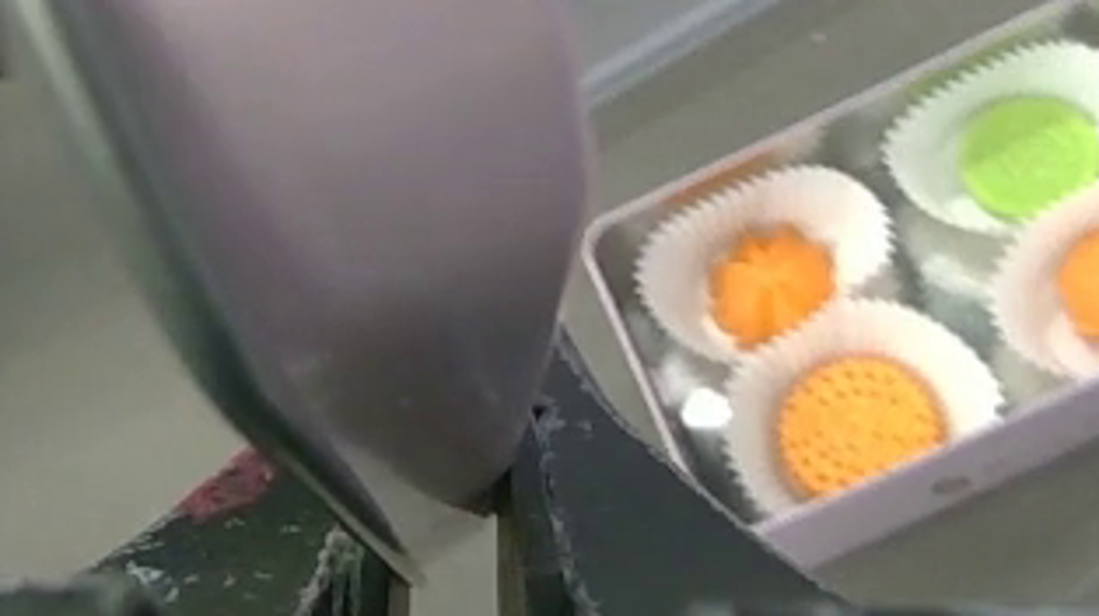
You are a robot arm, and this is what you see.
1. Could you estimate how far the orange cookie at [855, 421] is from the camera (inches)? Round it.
approximately 16 inches
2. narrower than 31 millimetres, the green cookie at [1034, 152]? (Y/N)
N
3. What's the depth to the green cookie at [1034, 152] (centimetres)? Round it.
approximately 45 centimetres
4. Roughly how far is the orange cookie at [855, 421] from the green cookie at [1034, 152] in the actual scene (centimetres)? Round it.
approximately 11 centimetres
